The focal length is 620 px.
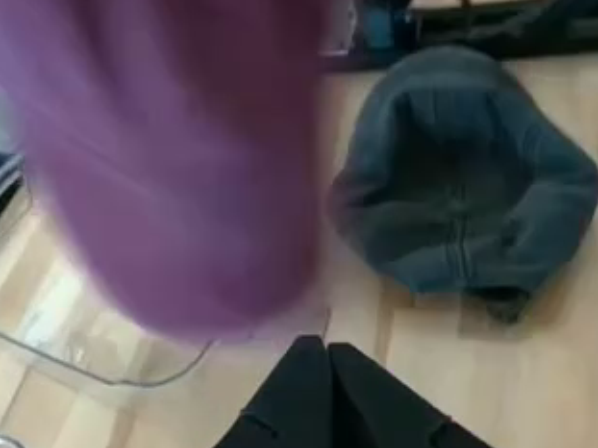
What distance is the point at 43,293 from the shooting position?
540mm

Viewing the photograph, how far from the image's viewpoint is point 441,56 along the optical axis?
1.808ft

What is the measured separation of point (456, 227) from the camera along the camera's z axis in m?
0.46

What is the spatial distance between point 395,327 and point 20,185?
44.3 cm

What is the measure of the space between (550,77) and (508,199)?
16.6 cm

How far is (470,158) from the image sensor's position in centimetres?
50.3

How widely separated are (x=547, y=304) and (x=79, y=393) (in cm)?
34.1

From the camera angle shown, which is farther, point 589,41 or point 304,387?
point 589,41

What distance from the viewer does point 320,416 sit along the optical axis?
76 mm

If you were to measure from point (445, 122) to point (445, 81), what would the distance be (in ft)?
0.11

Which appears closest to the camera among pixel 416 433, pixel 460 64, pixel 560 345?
pixel 416 433

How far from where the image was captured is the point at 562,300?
1.374ft

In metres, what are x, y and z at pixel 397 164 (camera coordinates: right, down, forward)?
(0.075, -0.045, 0.484)

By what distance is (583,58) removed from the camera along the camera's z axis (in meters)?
0.58

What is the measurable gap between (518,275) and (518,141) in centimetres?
12.7

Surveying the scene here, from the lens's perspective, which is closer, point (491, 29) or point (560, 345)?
point (560, 345)

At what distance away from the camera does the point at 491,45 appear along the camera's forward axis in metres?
0.60

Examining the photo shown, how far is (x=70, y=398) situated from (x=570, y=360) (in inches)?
13.76

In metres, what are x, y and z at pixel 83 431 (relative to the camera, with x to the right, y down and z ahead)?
(-0.154, 0.149, 0.432)

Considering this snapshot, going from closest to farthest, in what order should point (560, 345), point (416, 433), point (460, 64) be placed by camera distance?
point (416, 433)
point (560, 345)
point (460, 64)

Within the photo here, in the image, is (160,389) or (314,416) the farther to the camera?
(160,389)

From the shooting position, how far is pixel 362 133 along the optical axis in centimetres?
51.2

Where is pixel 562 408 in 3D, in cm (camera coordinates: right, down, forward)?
(15.7, 11.0, 37.0)
